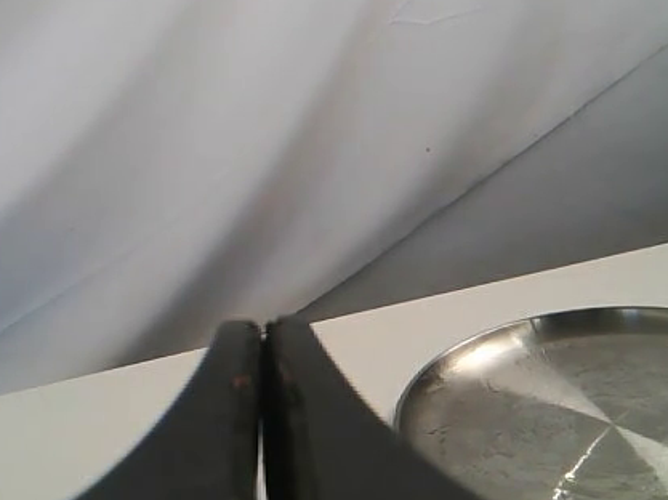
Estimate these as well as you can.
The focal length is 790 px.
If the gripper were to line up with the plate at (611, 425), would it shift left or right? right
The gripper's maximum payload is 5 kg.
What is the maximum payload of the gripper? 5 kg
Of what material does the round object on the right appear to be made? Metal, possibly stainless steel
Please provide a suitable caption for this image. A robotic gripper is positioned near a round dish on a light surface.
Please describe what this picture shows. A dark two-fingered gripper extends over a pale tabletop beside a round, shiny metallic dish, with draped white and grey material in the background.
